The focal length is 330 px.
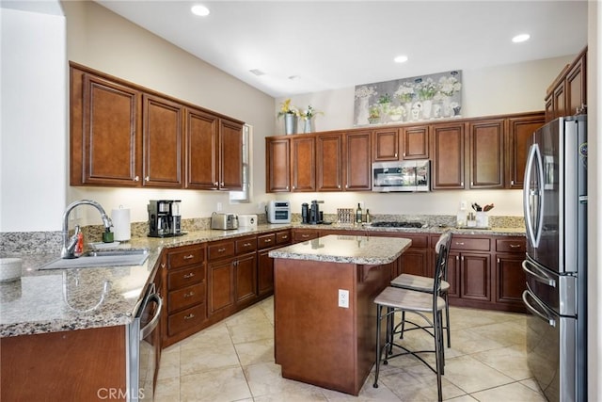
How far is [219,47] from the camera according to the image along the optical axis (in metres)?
3.71

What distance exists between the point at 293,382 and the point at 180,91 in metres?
3.22

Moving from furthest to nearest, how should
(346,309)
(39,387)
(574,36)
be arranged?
(574,36)
(346,309)
(39,387)

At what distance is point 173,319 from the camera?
2.91 metres

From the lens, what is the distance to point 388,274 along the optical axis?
9.78 ft

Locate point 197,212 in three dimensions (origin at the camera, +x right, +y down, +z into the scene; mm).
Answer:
(-1279, 139, 4027)

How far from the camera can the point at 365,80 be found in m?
4.79

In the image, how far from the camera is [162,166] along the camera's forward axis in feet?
10.4

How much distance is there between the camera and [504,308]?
147 inches

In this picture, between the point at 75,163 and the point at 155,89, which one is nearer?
the point at 75,163

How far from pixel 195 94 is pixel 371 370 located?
11.5 ft

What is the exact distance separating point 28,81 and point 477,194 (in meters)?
4.78

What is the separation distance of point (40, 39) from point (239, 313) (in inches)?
120

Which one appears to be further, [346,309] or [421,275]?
[421,275]

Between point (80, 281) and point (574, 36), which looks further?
point (574, 36)

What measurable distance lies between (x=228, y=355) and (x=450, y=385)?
173 centimetres

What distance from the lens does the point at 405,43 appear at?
3621mm

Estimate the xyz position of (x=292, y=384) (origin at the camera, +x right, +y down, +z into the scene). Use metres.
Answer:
(-0.06, 1.30, 2.32)

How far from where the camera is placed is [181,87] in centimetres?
379

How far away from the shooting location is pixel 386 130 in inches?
179

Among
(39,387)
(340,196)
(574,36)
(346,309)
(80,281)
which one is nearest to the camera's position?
(39,387)

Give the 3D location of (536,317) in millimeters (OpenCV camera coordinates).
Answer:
(1654, 819, 2297)

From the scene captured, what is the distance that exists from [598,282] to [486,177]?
265 centimetres
